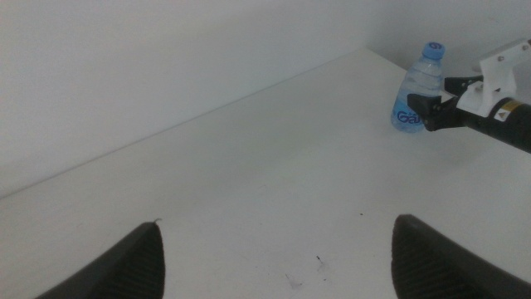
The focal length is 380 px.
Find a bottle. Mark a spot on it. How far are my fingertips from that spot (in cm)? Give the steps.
Where the fingertips would meet: at (278, 247), depth ≈ 11.9 cm
Bottle: at (423, 79), depth ≈ 60.0 cm
Forward = object depth - fingertip depth = 60.0 - 11.9 = 48.1 cm
Right of the fingertips ≈ 24.6 cm
Down from the fingertips ≈ -14.3 cm
Straight-line distance = √(forward² + right² + down²) = √(48.1² + 24.6² + (-14.3)²) = 55.9 cm
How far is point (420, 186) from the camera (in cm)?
59.7
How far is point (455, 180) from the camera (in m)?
0.605
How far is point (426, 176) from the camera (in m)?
0.610
